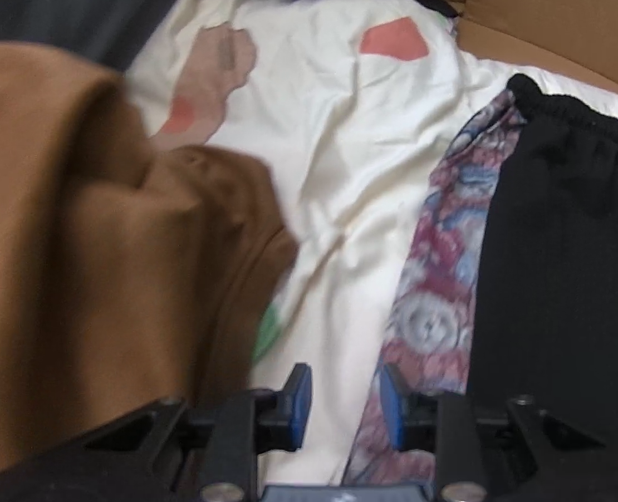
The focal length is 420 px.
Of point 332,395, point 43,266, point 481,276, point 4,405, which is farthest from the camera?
point 481,276

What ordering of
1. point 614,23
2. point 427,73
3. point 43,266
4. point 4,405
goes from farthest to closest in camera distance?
point 614,23 → point 427,73 → point 43,266 → point 4,405

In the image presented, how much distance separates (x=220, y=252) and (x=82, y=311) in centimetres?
10.7

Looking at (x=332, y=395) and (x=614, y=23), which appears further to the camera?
(x=614, y=23)

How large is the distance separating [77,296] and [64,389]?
35mm

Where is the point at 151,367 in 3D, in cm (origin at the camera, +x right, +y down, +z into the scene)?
(-5.9, 4.2, 14.1)

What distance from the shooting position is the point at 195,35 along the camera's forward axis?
0.350 metres

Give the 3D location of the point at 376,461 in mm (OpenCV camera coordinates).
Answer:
(33, 107, 190)

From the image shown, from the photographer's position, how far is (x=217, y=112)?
34.0 centimetres

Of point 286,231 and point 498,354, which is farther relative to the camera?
point 286,231

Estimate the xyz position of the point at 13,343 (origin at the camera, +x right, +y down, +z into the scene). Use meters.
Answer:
(-0.096, 0.028, 0.106)

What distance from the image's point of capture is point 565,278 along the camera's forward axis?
0.789 ft

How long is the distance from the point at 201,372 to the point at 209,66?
27.5cm

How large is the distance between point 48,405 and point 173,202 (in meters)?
0.091

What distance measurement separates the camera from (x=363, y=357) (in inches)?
9.07

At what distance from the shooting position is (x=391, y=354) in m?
0.219

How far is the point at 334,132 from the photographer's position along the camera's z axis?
0.312 meters

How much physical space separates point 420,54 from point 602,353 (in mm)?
303

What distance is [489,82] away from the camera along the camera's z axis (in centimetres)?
37.9

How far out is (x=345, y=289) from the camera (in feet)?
0.832

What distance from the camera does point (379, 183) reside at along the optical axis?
29.3 centimetres

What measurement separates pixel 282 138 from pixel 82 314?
0.216 m

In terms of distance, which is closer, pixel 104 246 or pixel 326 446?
pixel 104 246
